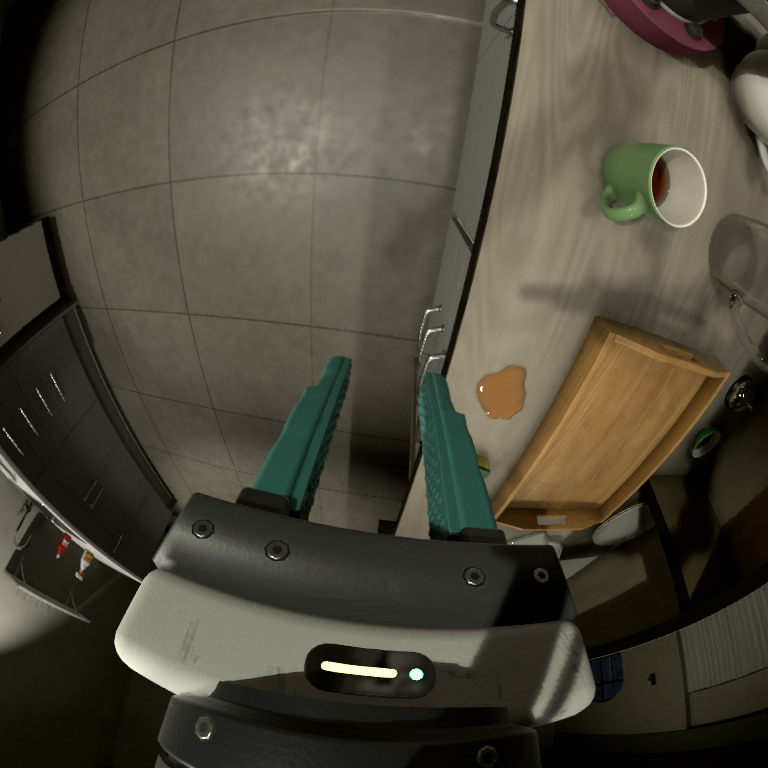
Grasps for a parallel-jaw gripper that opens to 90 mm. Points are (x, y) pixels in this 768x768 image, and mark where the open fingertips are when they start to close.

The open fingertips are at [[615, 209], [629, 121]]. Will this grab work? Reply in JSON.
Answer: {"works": false, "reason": "slips"}

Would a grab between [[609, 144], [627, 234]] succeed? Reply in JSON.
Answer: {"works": false, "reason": "slips"}

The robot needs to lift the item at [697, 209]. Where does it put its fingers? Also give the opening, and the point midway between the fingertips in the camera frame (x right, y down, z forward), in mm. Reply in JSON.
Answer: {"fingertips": [[644, 138], [660, 226]], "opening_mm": 90, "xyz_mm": [255, -189, 193]}

